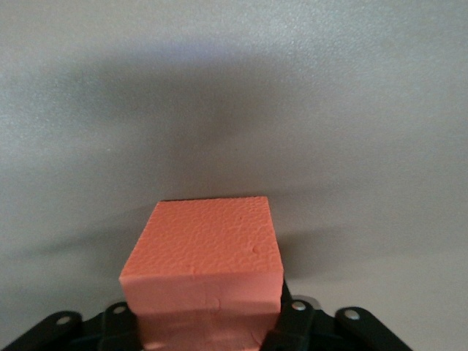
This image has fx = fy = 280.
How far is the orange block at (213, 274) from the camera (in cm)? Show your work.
Physical span ≈ 5.9 cm
Opposite edges: (120, 277), (282, 272)
Span in pixels = sqrt((282 - 120)^2 + (277 - 272)^2) = 162 px
Distance from the camera = focal length * physical span / span in pixels = 280 * 5.9 / 162 = 10.2 cm
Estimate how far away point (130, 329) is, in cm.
9.8
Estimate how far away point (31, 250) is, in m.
0.170
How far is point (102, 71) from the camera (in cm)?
13.2
